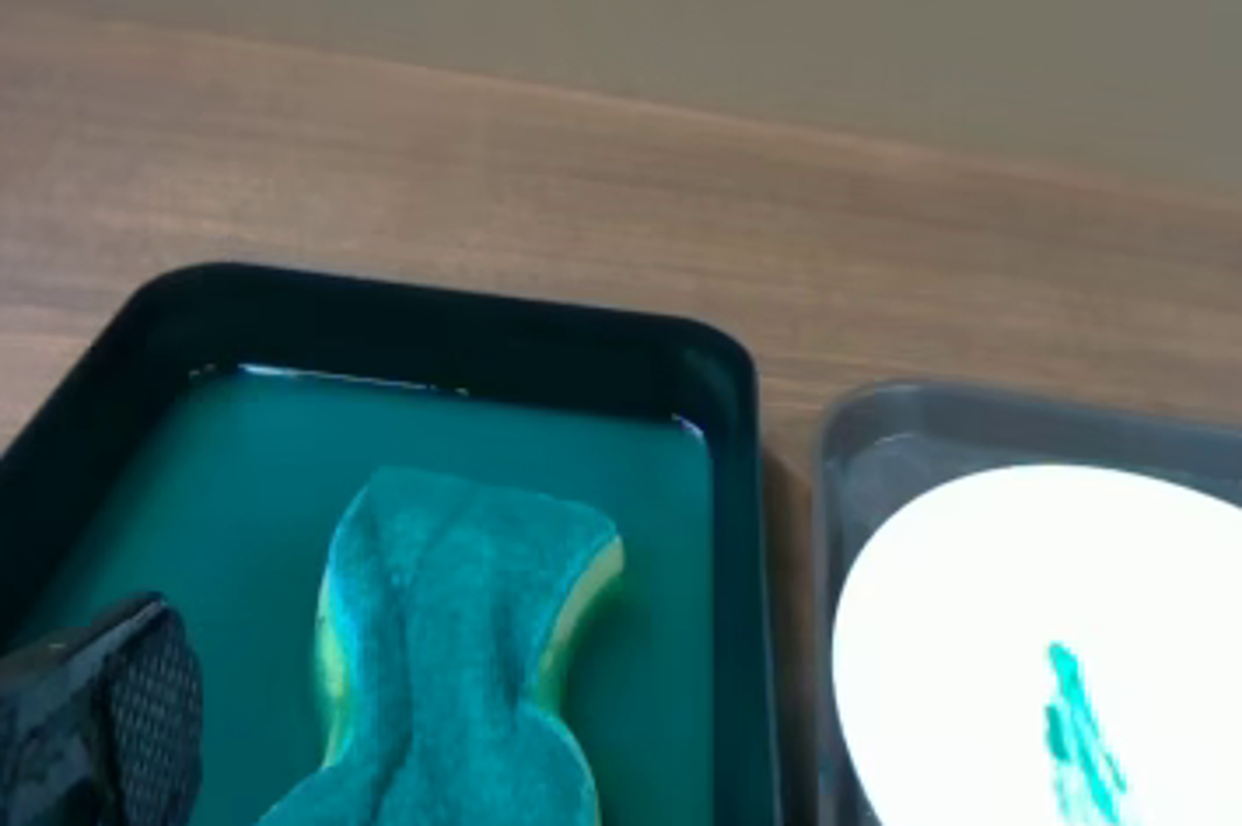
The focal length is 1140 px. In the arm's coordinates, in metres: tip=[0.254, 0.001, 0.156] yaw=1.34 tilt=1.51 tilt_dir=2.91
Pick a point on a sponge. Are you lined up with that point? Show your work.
Sponge: at (460, 691)
Spot straight below the gripper: below the image
Gap right in the image ≈ -0.042 m
Gap up in the image ≈ 0.101 m
Image right, in the arm's axes = (cos(yaw), sin(yaw)) = (cos(1.34), sin(1.34)) = (0.229, 0.973)
Image up, in the arm's axes = (-sin(yaw), cos(yaw)) = (-0.973, 0.229)
Move = gap right × image right + gap up × image up = -0.042 × (0.229, 0.973) + 0.101 × (-0.973, 0.229) = (-0.108, -0.018) m
Target = tip + move = (0.254, 0.001) + (-0.108, -0.018) = (0.146, -0.017) m
Length of the move = √((-0.108)² + (-0.018)²) = 0.109 m
Lined up (within 0.02 m)? 0.109 ≥ 0.02, so no
